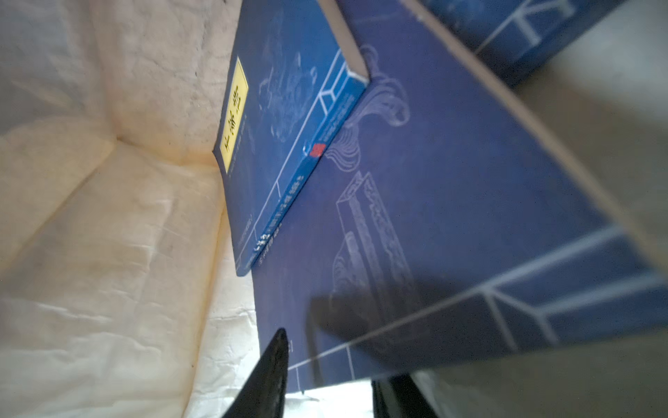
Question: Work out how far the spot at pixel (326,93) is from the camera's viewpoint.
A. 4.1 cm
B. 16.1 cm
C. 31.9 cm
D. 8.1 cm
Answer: D. 8.1 cm

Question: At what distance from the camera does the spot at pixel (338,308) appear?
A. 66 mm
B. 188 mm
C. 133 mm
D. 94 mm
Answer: D. 94 mm

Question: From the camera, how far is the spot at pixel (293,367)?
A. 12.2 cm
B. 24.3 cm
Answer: A. 12.2 cm

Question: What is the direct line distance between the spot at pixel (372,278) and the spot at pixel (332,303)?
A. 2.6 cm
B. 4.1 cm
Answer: A. 2.6 cm

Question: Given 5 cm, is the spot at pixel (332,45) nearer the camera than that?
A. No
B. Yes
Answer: A. No

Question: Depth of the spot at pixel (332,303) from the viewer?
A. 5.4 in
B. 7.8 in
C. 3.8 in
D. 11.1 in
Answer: C. 3.8 in

